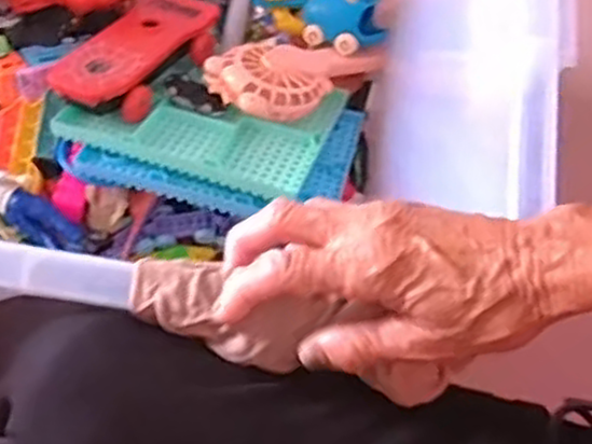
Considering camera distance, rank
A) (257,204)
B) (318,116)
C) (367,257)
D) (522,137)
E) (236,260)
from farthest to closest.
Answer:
(318,116) → (257,204) → (522,137) → (236,260) → (367,257)

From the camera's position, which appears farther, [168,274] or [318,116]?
[318,116]

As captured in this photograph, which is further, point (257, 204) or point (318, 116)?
point (318, 116)

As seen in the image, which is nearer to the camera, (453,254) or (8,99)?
(453,254)

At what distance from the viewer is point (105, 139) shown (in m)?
0.709

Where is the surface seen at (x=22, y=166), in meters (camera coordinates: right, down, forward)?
(-0.273, -0.054, 0.760)

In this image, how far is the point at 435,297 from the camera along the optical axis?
0.362 meters

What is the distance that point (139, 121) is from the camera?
2.373ft

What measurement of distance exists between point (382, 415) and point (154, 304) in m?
0.121

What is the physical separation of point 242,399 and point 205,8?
1.721ft

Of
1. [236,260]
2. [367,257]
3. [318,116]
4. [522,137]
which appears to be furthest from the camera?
[318,116]

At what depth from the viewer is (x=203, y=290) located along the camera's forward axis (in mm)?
399

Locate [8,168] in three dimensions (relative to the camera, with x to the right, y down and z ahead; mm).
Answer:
(-287, -52, 756)

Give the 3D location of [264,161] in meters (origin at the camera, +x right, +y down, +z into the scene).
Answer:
(-0.029, -0.055, 0.711)

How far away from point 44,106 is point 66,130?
0.226 ft

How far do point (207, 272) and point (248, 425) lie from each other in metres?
0.075

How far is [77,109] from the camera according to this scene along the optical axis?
2.340 ft

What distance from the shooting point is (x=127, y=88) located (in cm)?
71.3

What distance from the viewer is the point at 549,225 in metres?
0.377

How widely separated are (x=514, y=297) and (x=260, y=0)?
0.604m

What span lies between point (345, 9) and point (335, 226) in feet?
1.518

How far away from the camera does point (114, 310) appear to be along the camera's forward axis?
1.303 ft

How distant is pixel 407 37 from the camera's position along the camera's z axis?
0.784m
